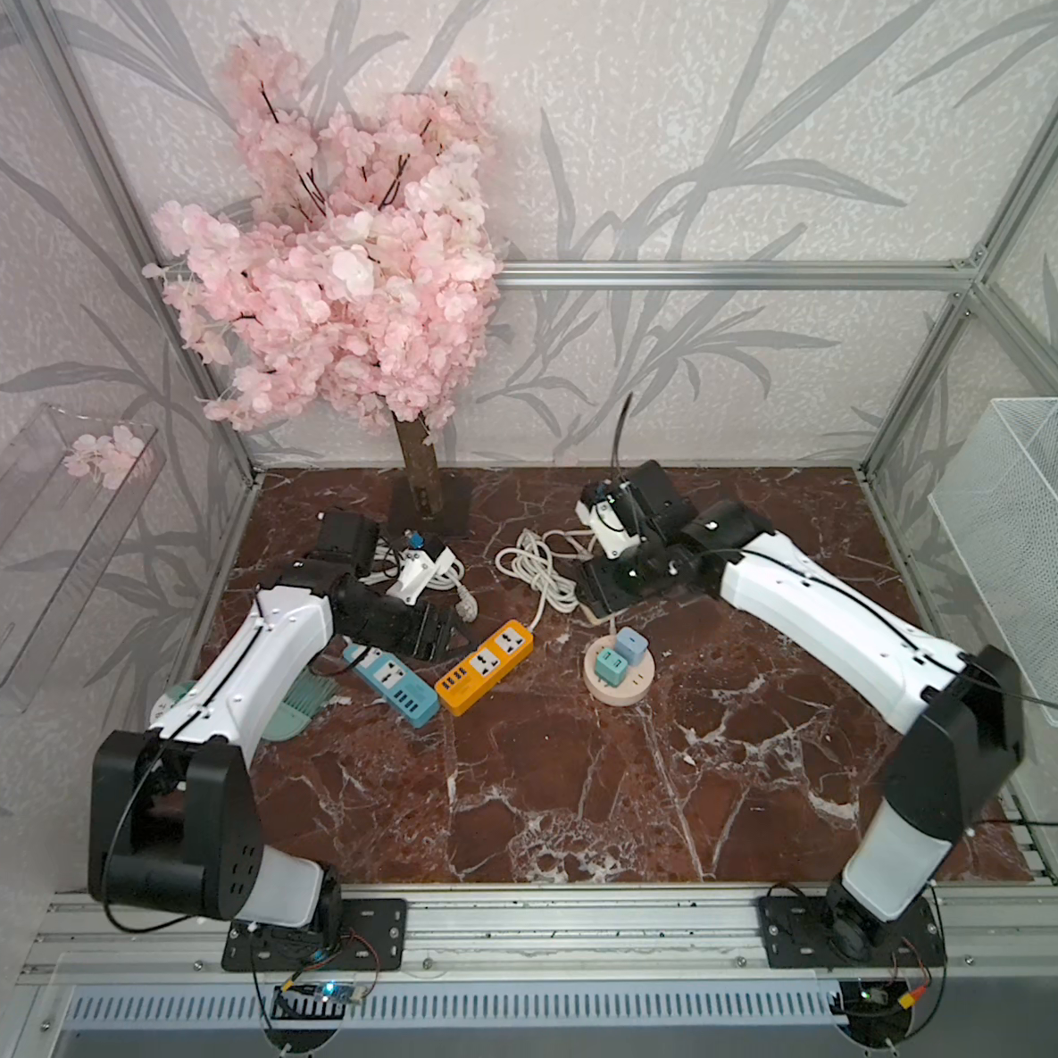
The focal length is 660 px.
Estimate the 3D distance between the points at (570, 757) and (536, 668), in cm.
14.0
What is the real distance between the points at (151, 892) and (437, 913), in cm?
43.8
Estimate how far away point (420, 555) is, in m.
0.775
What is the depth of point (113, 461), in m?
0.785
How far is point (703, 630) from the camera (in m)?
1.020
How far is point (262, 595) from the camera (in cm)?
58.5
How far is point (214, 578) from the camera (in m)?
1.130
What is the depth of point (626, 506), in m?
0.658
